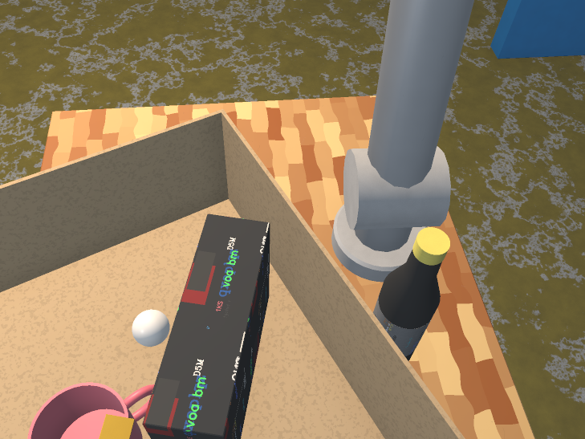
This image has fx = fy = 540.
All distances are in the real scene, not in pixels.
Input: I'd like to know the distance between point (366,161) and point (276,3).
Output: 80.6 in
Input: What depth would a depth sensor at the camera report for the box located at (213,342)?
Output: 19.2 in
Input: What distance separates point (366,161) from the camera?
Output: 24.5 in
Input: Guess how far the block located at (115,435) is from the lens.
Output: 18.9 in
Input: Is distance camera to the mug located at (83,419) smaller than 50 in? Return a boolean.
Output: true
